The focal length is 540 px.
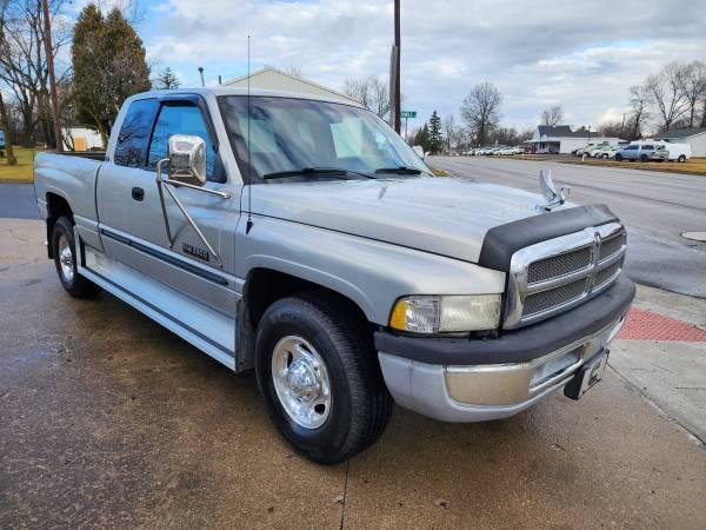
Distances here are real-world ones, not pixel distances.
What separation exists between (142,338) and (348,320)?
8.48ft

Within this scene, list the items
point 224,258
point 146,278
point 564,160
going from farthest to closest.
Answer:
point 564,160 > point 146,278 > point 224,258

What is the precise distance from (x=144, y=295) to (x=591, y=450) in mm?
3168

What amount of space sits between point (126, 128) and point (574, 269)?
3.54 metres

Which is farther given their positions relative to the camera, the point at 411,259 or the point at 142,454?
the point at 142,454

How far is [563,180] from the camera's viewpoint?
75.7 feet

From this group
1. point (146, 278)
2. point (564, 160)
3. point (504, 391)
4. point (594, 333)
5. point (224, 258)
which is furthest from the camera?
point (564, 160)

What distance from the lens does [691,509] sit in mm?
2531

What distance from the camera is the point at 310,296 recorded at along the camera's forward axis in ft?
8.64

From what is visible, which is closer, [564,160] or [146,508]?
[146,508]

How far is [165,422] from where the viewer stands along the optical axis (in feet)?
10.3

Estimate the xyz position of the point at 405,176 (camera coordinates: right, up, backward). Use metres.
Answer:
(0.35, 0.60, -3.62)

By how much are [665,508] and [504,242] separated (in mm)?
1549

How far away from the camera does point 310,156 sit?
3.31 meters

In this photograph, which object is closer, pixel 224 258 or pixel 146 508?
pixel 146 508

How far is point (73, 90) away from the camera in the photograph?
29375 mm

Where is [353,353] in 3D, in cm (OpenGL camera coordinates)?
(0, -40, -242)

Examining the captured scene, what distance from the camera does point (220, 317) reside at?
3.29 m

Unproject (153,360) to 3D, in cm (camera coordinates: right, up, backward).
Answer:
(-148, -71, -399)

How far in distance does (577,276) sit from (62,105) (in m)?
36.4

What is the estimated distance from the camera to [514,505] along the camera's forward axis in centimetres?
252

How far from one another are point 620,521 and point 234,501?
176cm

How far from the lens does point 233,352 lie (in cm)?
308
